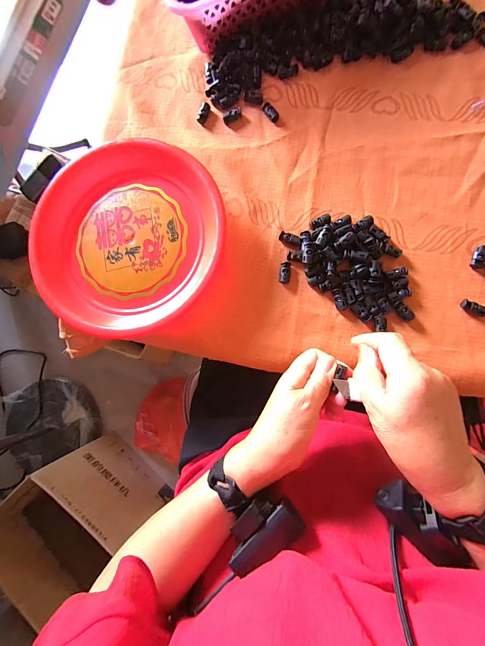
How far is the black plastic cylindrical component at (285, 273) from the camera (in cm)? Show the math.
Endpoints: (286, 261), (283, 285)
Physical size: about 3.1 cm
Size in the image = sqrt((286 - 283)^2 + (285 - 261)^2) = 24 px
Focal length: about 280 px
Depth = focal length * physical size / size in the image = 280 * 3.1 / 24 = 36.2 cm
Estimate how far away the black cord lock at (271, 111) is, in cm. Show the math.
Endpoints: (263, 103), (277, 121)
Physical size: about 3.2 cm
Size in the image = sqrt((277 - 263)^2 + (121 - 103)^2) = 23 px
Depth = focal length * physical size / size in the image = 280 * 3.2 / 23 = 39.0 cm
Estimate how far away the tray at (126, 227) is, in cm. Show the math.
Endpoints: (126, 139), (126, 339)
Physical size: about 26.6 cm
Size in the image = 339 - 139 = 200 px
Depth = focal length * physical size / size in the image = 280 * 26.6 / 200 = 37.2 cm
